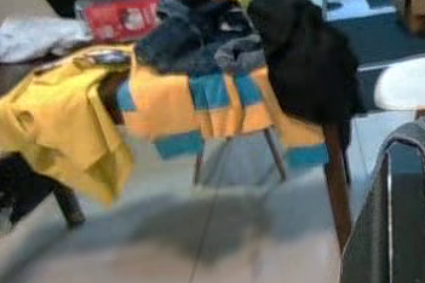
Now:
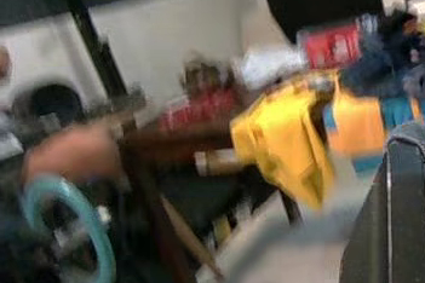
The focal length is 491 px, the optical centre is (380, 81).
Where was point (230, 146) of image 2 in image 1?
out of view
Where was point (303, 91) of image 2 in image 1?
[88, 68]
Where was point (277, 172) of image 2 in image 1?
[54, 163]
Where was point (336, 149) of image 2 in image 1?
[134, 132]
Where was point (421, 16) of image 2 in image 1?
out of view
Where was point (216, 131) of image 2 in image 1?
out of view
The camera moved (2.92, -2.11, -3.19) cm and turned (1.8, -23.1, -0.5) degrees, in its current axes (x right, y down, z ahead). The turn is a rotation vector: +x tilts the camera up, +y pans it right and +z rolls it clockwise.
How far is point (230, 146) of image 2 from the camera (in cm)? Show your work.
In image 1: out of view, so can't triangulate
Depth ≈ 114.9 cm
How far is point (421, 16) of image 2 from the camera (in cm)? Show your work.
In image 1: out of view, so can't triangulate
Depth ≈ 112.6 cm
